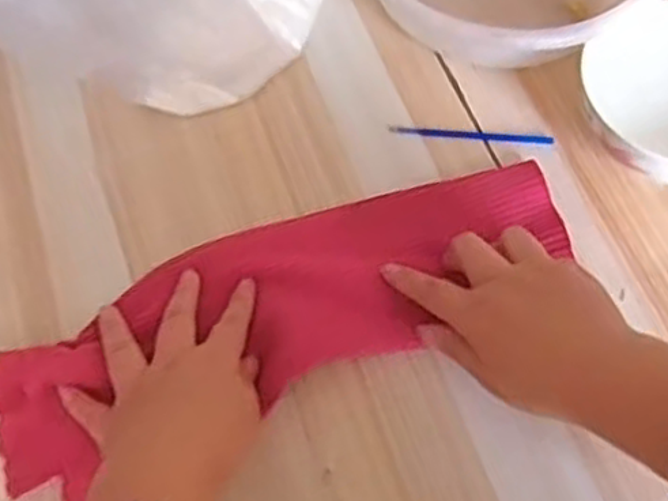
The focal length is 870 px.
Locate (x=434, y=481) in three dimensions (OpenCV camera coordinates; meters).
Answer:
(0.055, 0.124, 0.487)

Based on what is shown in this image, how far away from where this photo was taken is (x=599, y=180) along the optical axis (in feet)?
1.867

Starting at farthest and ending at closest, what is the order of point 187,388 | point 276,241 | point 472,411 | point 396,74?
point 396,74
point 276,241
point 472,411
point 187,388

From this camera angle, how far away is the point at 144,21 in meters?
0.513

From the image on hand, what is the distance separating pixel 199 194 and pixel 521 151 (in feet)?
0.704

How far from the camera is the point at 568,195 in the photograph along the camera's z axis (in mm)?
564

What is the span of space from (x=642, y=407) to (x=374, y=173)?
9.64 inches

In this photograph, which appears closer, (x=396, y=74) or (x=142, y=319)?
(x=142, y=319)

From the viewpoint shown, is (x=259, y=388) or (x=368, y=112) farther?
(x=368, y=112)

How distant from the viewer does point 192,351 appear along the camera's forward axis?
1.565 feet

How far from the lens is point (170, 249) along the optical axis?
1.821 ft

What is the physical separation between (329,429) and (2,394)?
182mm

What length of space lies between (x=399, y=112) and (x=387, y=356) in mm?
174

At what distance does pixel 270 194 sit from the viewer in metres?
0.570

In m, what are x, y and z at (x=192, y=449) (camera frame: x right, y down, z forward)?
(-0.062, 0.087, 0.401)

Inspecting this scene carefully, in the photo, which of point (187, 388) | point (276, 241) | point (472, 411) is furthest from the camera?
point (276, 241)

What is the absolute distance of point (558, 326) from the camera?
17.23 inches

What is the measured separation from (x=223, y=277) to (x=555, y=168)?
8.93 inches

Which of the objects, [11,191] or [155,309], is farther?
[11,191]

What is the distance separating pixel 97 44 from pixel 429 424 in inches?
11.49

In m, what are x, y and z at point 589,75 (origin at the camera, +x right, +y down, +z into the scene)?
(0.159, -0.108, 0.527)

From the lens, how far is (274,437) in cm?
49.7

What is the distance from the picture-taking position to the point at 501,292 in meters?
0.463
